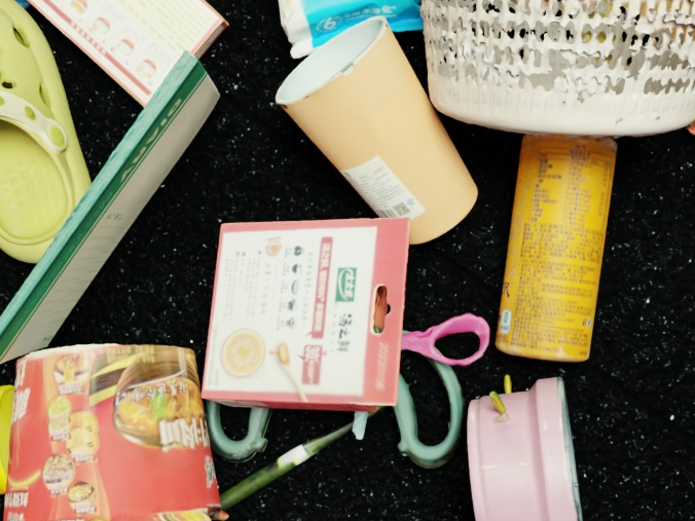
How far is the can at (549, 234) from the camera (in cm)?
58.7
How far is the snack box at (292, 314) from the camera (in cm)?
57.6
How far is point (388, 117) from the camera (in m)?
0.53
